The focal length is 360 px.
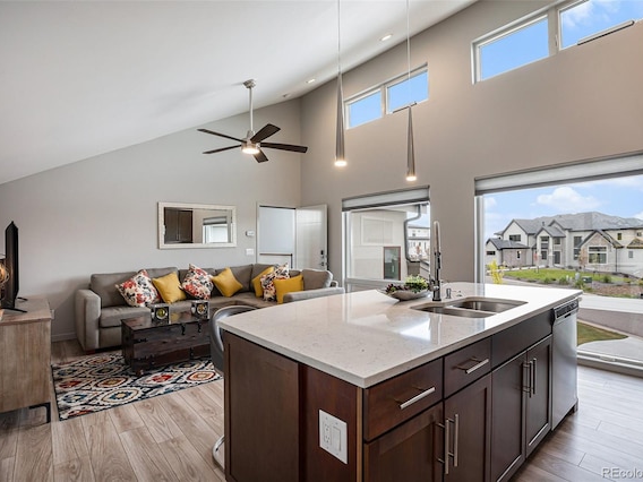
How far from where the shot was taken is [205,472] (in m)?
2.02

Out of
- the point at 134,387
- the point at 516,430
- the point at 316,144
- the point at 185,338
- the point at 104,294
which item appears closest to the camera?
the point at 516,430

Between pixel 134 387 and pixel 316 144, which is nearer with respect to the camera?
pixel 134 387

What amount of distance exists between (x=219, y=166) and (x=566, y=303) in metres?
5.27

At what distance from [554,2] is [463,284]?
3.16m

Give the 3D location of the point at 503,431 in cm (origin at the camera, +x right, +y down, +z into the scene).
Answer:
(88, 93, 179)

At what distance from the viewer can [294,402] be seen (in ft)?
4.38

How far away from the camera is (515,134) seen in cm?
416

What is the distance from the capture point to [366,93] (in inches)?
234

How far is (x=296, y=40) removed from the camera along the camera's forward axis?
3544 millimetres

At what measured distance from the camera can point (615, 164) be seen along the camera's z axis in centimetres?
357

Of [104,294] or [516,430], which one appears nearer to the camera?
[516,430]

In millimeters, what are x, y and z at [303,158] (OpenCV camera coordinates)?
(-347, -1603, 7091)

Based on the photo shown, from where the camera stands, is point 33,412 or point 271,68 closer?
point 33,412

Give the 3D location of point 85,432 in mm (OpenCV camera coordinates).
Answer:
(-1600, 1300, 2421)

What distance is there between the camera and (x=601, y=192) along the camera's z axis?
3.78 metres

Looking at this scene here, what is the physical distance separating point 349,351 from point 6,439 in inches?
99.7

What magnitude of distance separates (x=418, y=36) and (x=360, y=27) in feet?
4.39

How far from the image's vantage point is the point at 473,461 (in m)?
1.57

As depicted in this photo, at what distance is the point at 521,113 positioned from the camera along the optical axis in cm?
413

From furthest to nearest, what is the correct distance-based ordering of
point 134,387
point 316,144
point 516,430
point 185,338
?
point 316,144 > point 185,338 > point 134,387 > point 516,430

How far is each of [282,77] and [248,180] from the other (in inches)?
86.2

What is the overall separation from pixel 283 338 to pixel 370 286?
4.67 metres
